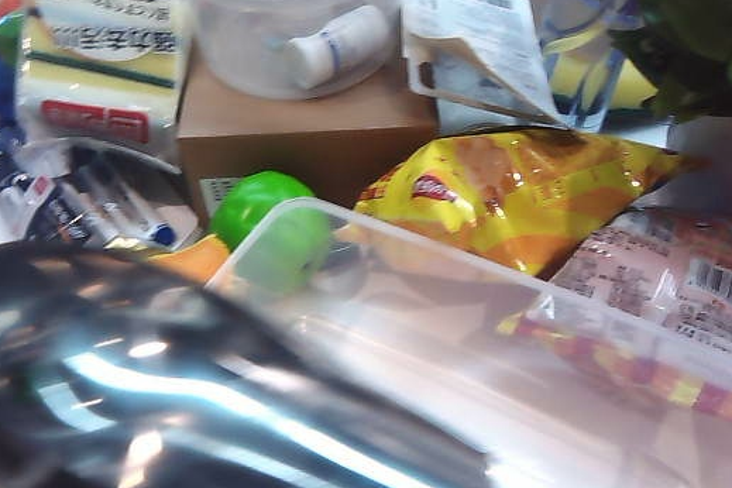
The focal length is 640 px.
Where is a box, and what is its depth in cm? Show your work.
Position in the image: (337, 141)
Edges: (178, 136), (423, 144)
Size in pixels = sqrt((423 - 178)^2 + (144 - 136)^2) = 245 px
Physical size ≈ 16.3 cm
Depth = focal length * physical size / size in pixels = 640 * 16.3 / 245 = 42.6 cm
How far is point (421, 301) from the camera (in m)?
0.421
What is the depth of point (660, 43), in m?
0.318
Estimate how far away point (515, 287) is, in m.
0.373
